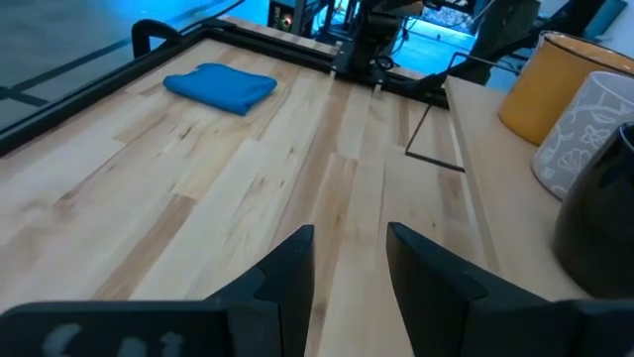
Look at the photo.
[request] For alignment with the yellow mug at x=569, y=58, how should the TCP move across and up or down in its own frame?
(A) right by 23.0 centimeters, down by 6.3 centimeters
(B) left by 23.0 centimeters, up by 6.3 centimeters
(C) left by 23.0 centimeters, down by 6.3 centimeters
(D) right by 23.0 centimeters, up by 6.3 centimeters
[reply] D
[request] Along the line the hand is pointing, how far ahead of the fingertips does the yellow mug at x=569, y=58 lie?
(A) 11.2 centimeters
(B) 23.4 centimeters
[reply] B
[request] wrist camera vertical offset from the gripper's centerline to the pale grey-white mug at x=599, y=109
(A) down by 2.4 centimeters
(B) up by 2.4 centimeters
[reply] B
[request] how far do the fingers have to go forward to get to the pale grey-white mug at x=599, y=109
(A) 15.5 centimeters
(B) 8.3 centimeters
[reply] A
